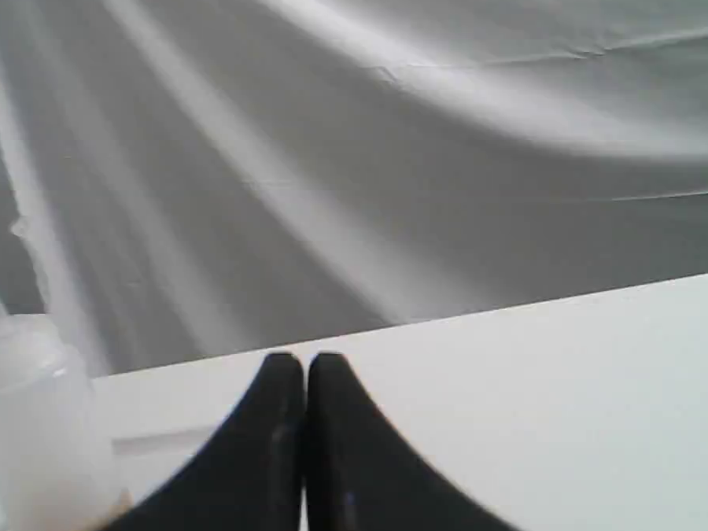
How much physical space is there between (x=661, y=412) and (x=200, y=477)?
511mm

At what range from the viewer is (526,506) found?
447 mm

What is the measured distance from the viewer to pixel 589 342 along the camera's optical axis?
2.095 feet

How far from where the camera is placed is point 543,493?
456 millimetres

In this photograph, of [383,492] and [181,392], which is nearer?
[383,492]

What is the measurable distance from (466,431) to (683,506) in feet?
0.489

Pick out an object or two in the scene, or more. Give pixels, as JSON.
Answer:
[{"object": "bottle", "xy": [31, 429]}]

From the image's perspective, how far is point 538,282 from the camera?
32.60 inches

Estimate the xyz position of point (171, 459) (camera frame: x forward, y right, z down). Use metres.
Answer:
(0.547, -0.143, 0.153)

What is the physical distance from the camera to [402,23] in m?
0.695

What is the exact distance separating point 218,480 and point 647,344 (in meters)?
0.607

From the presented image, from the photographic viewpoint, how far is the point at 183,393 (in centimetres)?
65.0

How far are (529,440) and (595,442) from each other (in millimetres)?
42

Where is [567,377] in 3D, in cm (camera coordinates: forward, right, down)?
(58.5, 17.1, 9.0)

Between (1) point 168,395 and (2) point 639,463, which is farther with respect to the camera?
(1) point 168,395

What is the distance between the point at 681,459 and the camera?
1.543 ft

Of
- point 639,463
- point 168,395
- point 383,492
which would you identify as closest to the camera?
point 383,492

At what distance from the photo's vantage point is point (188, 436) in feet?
1.886
